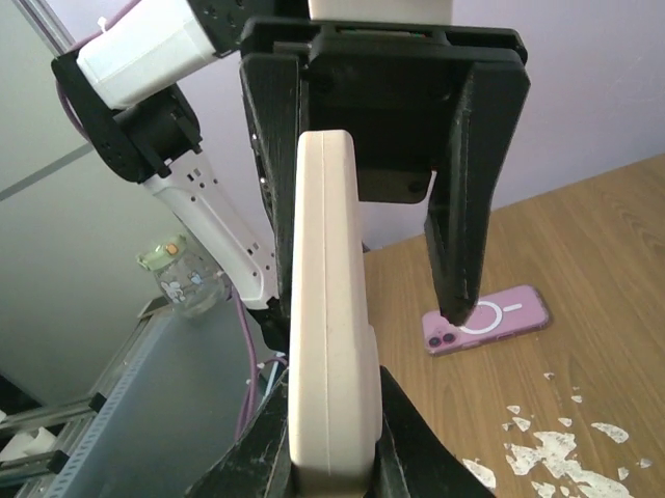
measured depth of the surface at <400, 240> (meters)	0.812
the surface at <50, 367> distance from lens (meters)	1.237
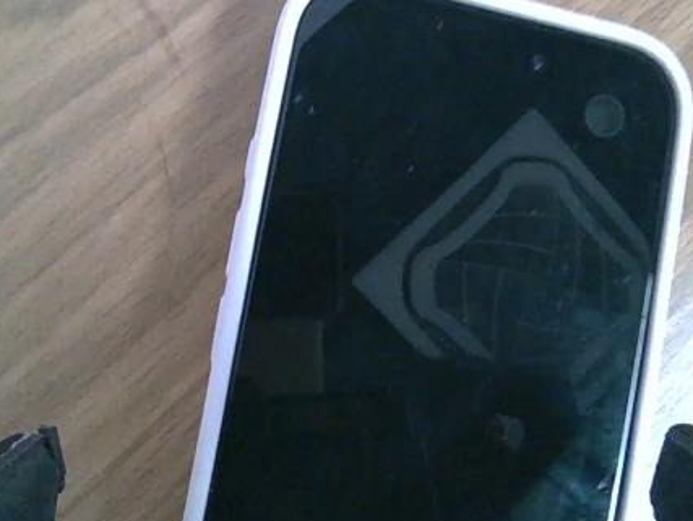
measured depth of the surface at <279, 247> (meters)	0.102
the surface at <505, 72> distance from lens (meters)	0.107
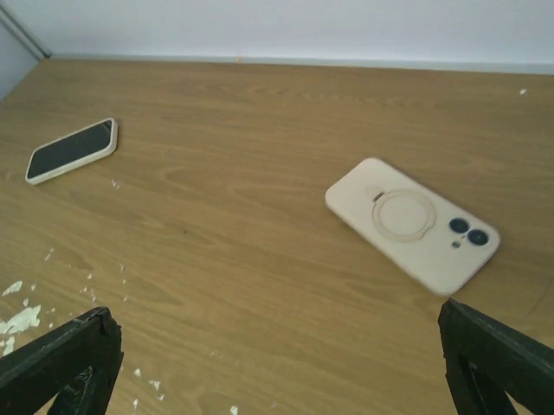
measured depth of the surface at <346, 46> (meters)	0.481
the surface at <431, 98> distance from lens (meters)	0.398
